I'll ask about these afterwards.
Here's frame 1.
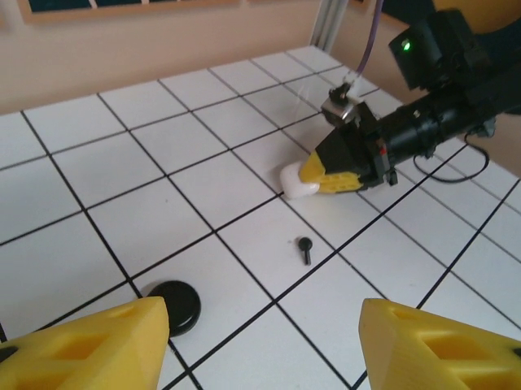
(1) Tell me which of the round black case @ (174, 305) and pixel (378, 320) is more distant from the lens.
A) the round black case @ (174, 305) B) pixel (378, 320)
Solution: A
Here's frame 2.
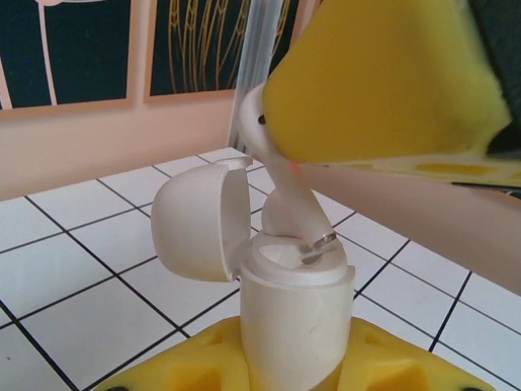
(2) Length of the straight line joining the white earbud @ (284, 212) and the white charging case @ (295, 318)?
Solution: 20 mm
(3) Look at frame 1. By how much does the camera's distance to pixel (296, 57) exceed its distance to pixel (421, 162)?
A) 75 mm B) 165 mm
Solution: B
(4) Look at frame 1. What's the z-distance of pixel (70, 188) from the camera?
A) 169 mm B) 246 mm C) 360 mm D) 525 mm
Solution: C
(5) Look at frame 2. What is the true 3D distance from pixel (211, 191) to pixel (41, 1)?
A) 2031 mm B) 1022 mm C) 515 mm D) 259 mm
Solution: C
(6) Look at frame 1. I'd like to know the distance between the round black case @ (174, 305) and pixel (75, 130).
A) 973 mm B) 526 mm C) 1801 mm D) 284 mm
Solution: D
